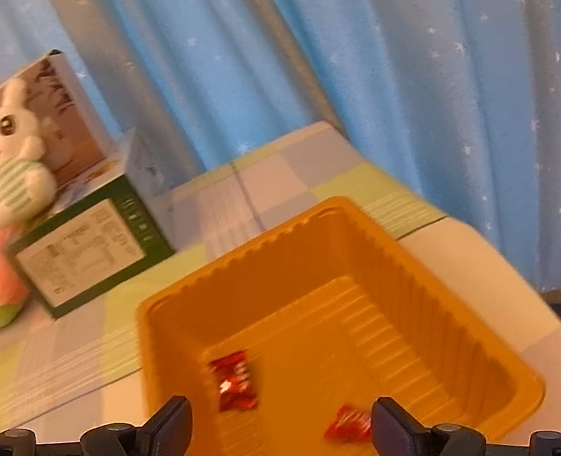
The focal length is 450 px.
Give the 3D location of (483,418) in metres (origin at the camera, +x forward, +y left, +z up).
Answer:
(0.243, -0.124, -0.112)

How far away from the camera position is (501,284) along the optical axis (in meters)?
0.341

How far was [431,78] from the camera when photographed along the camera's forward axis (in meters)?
0.759

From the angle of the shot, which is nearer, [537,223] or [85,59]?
[85,59]

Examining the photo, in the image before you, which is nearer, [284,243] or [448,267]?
[448,267]

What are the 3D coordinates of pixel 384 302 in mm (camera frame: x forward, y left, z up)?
(359, -83, -58)

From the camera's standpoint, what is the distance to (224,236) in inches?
22.49

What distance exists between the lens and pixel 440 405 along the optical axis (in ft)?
0.915

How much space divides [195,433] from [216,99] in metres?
0.681

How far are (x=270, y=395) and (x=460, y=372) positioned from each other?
15.3 centimetres

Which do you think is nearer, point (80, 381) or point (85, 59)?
point (80, 381)

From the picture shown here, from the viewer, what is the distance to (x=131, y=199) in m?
0.541

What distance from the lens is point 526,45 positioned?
729mm

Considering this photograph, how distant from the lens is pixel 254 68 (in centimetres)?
80.1

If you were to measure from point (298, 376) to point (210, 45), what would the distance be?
2.152 ft

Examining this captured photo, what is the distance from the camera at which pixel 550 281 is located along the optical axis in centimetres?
106.6

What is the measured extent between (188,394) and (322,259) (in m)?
0.169

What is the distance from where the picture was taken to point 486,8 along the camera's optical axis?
2.251 feet

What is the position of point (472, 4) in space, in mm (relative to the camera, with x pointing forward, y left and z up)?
(681, -324, 396)

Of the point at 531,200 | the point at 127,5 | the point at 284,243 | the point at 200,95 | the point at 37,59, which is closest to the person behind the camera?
the point at 284,243

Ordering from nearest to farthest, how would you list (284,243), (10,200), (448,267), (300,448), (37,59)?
1. (300,448)
2. (448,267)
3. (284,243)
4. (10,200)
5. (37,59)

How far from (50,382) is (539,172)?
0.981 meters

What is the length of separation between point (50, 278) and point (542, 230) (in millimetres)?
1019
